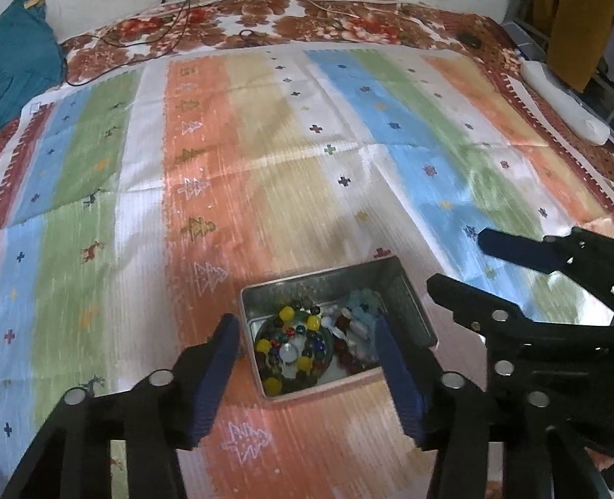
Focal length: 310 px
[request] What's the length of the vector from the surface at (115, 96) to the surface at (338, 451)? I need it in inches. A rough figure will do. Digits only.
[reply] 26
[request] Depth of the surface at (338, 451) from the viewer? I need it in inches. A rough figure will do. Digits only.
[reply] 8
[request] Is the separation between the surface at (365, 434) and the camera under 4 in? Reply YES or NO.
[reply] NO.
[request] Along the viewing direction, how far away is the surface at (379, 115)? I need it in inches. A rough figure will do. Digits only.
[reply] 19
[request] Along the viewing direction, how far away is the surface at (528, 389)? I need it in inches. A rough figure will do. Digits only.
[reply] 3
